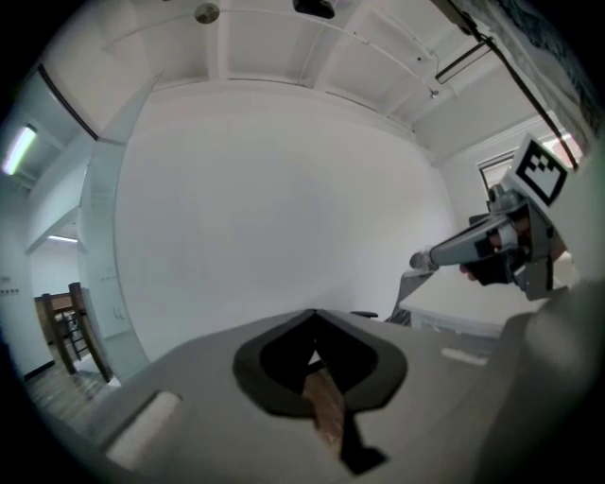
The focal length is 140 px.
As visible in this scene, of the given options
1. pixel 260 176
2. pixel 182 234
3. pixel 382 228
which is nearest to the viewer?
pixel 182 234

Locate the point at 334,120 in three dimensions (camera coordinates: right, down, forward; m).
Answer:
(0.312, -1.340, 1.309)

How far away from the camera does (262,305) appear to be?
0.87 metres

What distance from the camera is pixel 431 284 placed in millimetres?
500

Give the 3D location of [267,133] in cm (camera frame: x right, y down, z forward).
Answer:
(-32.8, -90.9, 103.3)

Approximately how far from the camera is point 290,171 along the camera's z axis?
105.7 cm

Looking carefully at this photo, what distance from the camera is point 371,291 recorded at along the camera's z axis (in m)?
1.18

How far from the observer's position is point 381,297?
1215 millimetres

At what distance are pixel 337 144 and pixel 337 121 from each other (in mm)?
394

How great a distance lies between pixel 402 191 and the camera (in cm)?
151.7

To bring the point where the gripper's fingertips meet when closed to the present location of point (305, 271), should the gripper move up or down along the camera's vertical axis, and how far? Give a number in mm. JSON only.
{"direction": "down", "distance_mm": 176}

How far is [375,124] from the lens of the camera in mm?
1842

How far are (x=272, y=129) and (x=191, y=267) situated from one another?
49.84 inches

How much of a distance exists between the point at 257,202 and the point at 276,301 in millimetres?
690

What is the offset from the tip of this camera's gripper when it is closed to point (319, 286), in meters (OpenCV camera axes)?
(0.086, 0.296, 0.912)

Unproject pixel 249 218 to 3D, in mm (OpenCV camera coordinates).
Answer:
(-386, -142, 918)

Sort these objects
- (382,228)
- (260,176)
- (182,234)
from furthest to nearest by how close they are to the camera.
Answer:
(382,228) > (260,176) > (182,234)

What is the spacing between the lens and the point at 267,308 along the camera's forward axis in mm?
883

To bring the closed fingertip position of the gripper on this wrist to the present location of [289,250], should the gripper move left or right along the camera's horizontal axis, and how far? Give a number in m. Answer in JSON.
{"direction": "left", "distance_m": 0.123}

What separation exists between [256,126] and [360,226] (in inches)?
50.34

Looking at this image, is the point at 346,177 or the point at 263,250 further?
the point at 346,177

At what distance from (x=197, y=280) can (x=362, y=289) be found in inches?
49.42

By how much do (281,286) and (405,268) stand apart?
133.2 cm

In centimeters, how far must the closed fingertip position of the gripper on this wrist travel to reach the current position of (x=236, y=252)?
88.5

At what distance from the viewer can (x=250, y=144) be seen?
973mm

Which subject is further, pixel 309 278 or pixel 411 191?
pixel 411 191
